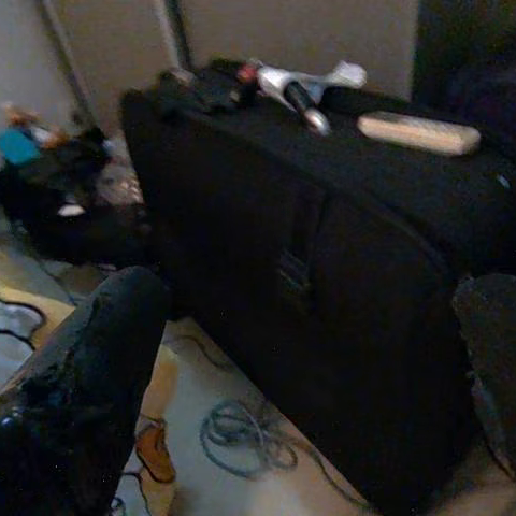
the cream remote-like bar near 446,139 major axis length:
133 mm
